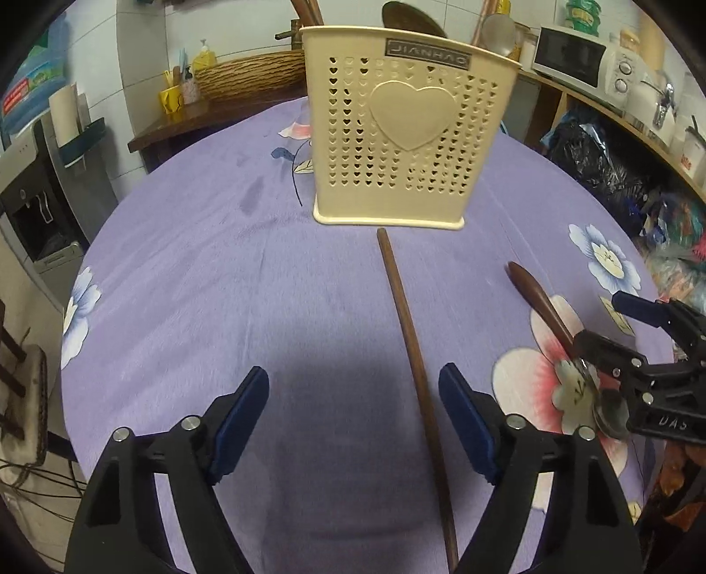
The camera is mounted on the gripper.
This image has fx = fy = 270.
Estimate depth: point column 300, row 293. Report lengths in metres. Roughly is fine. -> 0.17
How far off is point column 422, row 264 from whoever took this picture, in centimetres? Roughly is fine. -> 20
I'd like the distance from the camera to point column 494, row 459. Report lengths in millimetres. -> 60
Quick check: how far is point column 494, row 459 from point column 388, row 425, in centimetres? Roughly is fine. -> 7
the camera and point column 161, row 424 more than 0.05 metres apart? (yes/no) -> Yes
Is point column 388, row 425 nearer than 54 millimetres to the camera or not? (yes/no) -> No
